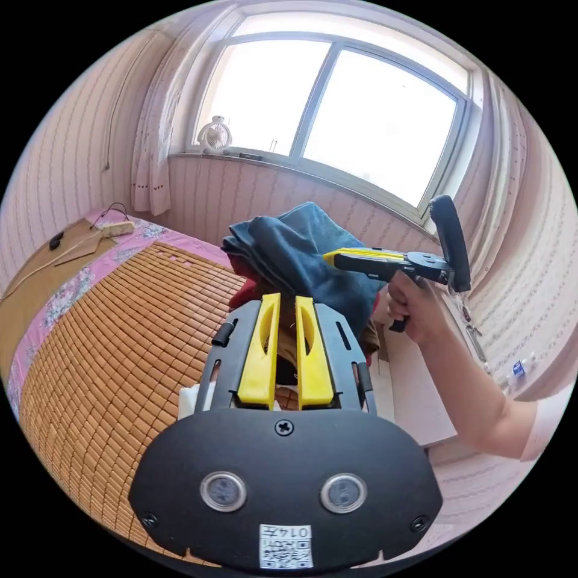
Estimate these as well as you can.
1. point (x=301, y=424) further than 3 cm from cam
Yes.
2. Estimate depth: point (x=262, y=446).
About 4 cm.
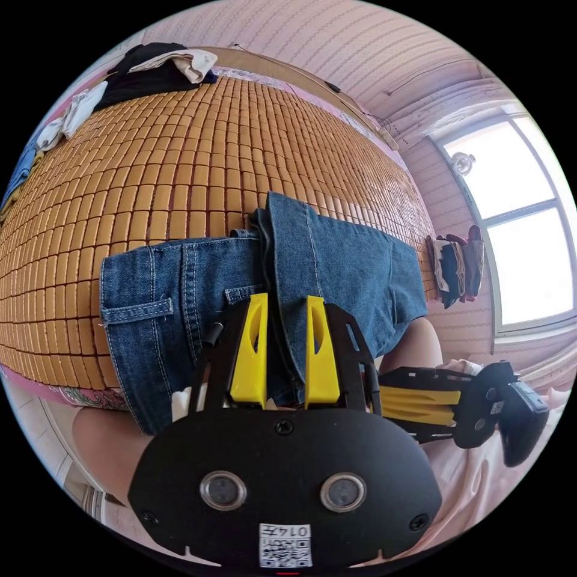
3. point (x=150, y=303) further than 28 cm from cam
No.
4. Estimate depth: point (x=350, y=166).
About 46 cm.
